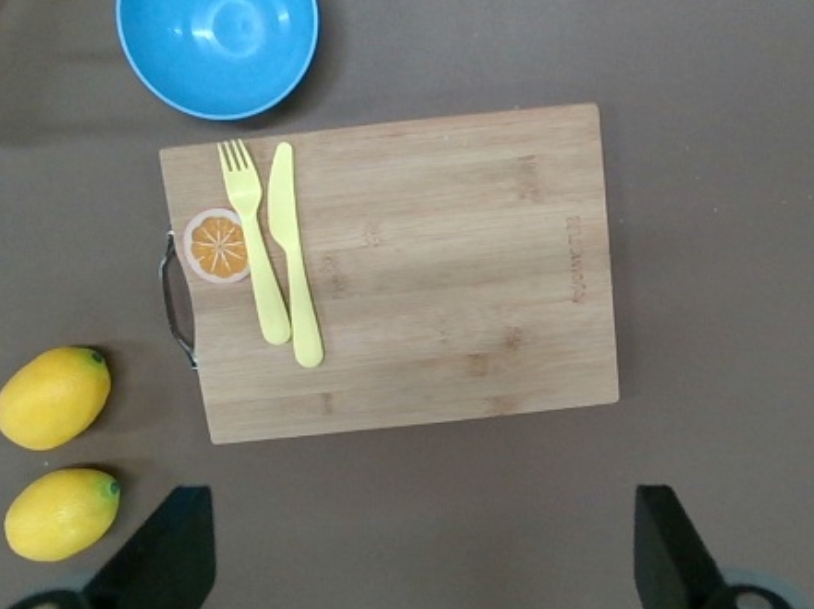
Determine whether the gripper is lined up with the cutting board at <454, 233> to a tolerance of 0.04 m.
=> Yes.
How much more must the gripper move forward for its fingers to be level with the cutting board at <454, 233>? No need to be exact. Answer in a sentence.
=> Looking down the gripper's axis, the fingertips are behind the cutting board at <454, 233> by 0.38 m.
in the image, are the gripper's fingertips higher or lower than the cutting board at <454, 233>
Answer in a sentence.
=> The gripper's fingertips are lower in the image.
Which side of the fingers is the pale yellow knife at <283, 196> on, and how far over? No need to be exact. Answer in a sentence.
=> Taken left-right from the claw, the pale yellow knife at <283, 196> is located 0.13 m left.
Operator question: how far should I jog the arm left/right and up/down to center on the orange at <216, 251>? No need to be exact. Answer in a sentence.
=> In the plane perpendicular to the gripper's axis, the tool must move to align with the orange at <216, 251> by 0.18 m left and 0.01 m up.
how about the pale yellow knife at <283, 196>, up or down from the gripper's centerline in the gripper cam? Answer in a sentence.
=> Judging by the wrist camera, the tool tip reaches alignment with the pale yellow knife at <283, 196> by moving up.
